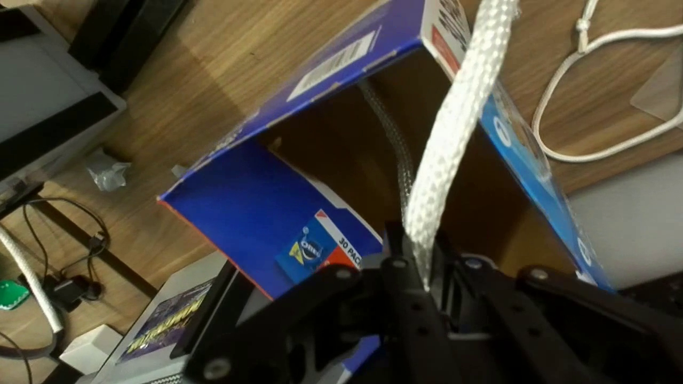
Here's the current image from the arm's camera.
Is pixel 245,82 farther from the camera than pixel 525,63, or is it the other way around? pixel 245,82
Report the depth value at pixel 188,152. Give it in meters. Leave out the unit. 0.496
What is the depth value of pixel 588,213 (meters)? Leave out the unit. 0.417
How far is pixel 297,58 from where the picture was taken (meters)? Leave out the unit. 0.396
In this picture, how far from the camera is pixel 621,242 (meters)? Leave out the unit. 0.371
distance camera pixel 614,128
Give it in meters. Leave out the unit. 0.374
